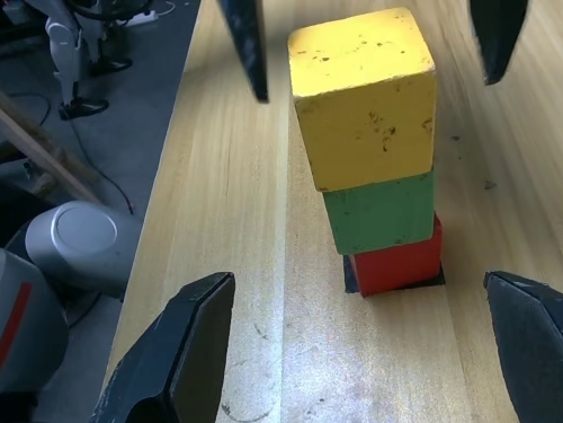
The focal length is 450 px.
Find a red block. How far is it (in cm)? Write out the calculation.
Location: (400, 261)
Opposite edges: (357, 284), (442, 243)
Apparent span = √((442 − 357)² + (284 − 243)²) = 94 px
Real span ≈ 4.3 cm
Distance from the camera = focal length × real span / apparent span = 450 × 4.3 / 94 = 20.6 cm
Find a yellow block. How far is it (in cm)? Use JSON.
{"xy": [363, 95], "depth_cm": 12.8}
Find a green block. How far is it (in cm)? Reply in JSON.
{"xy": [382, 212], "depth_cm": 17.0}
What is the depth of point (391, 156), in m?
0.146
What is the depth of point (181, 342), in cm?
9.0
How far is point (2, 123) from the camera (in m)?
1.199
